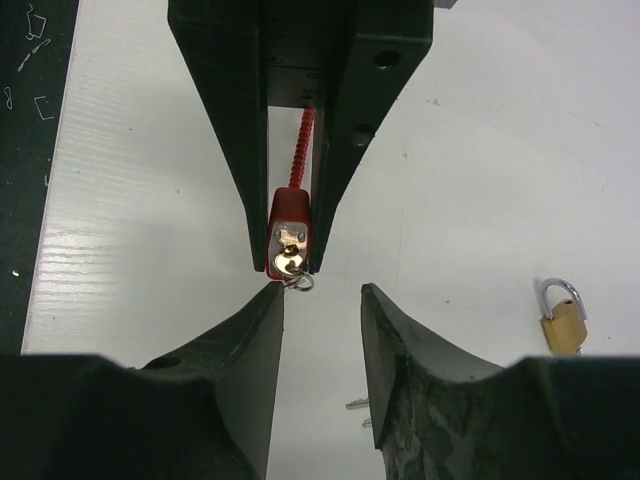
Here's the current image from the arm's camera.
1. For the next grasp on the lock at (563, 322), shift left or shift right? Return JSON.
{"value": "right"}
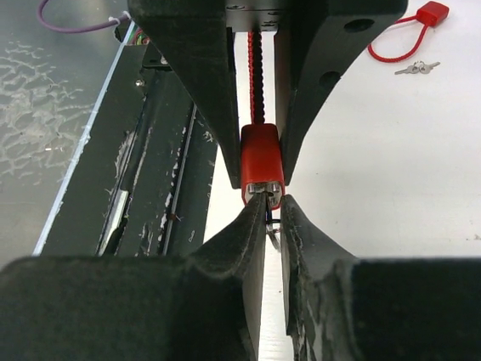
2. For the next grasp on the small key at (426, 68), shift left or shift right? Return JSON.
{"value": "right"}
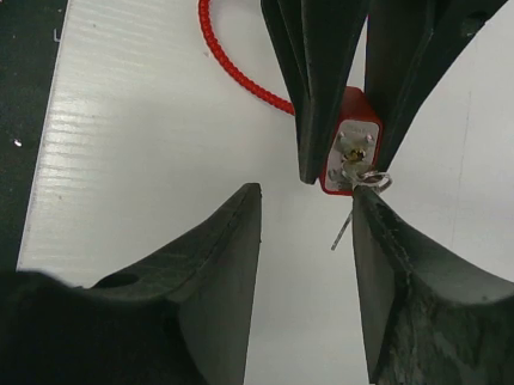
3. For the next grasp on the red lock, shift left or shift right? Return JSON.
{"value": "right"}
